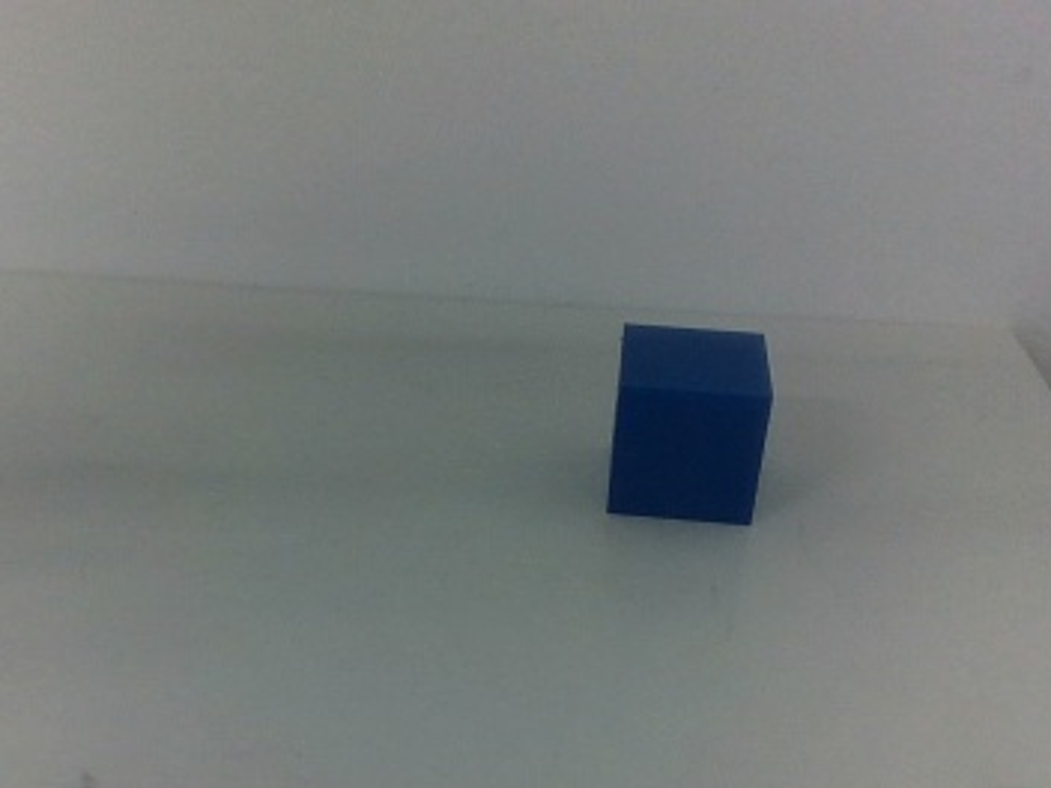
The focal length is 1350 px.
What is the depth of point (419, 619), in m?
0.42
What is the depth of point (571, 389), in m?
0.57
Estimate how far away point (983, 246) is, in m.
0.62
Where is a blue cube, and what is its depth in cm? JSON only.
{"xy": [694, 374], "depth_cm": 44.9}
